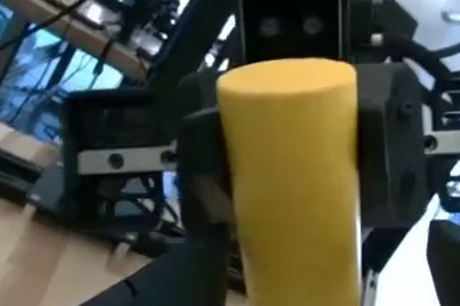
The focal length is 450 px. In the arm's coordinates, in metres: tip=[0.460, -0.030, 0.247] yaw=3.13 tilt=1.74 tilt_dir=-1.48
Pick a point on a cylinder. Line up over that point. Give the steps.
Cylinder: pixel (288, 192)
Spot straight below the gripper: (328, 243)
Offset right in the image: about -0.016 m
Offset up in the image: about -0.012 m, ignoring height (the point only appears above the landing spot because of the viewpoint)
Image right, in the arm's axes = (cos(yaw), sin(yaw)) = (cos(3.13), sin(3.13)) = (-1.000, 0.012)
Image up, in the arm's axes = (-sin(yaw), cos(yaw)) = (-0.012, -1.000)
Move = offset right * image right + offset up * image up = -0.016 * (-1.000, 0.012) + (-0.012) * (-0.012, -1.000) = (0.016, 0.012) m
New position = tip + move = (0.460, -0.030) + (0.016, 0.012) = (0.476, -0.018) m
Length of the move = sqrt(0.016^2 + 0.012^2) = 0.02000 m
Already lined up (within 0.02 m)? 0.02000 >= 0.02, so no
